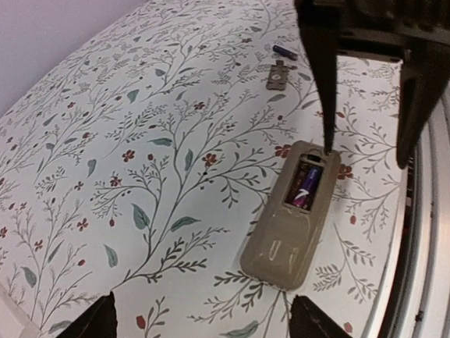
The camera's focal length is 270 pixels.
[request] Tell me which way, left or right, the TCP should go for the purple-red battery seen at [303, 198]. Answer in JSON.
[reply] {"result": "right"}
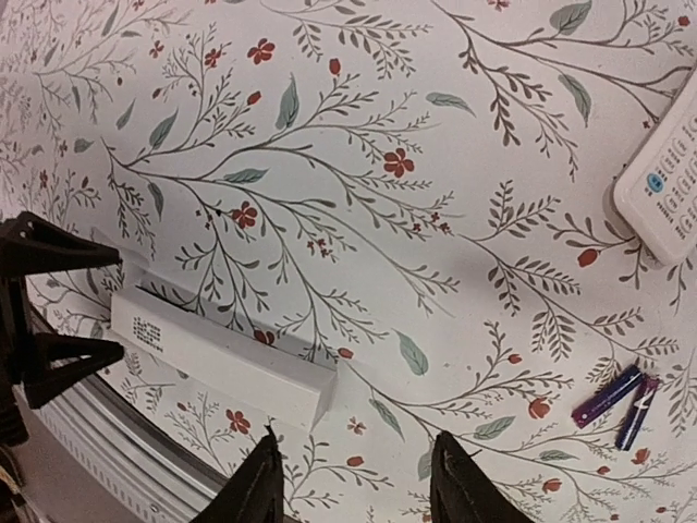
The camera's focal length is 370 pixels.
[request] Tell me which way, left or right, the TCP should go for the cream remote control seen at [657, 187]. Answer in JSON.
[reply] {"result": "right"}
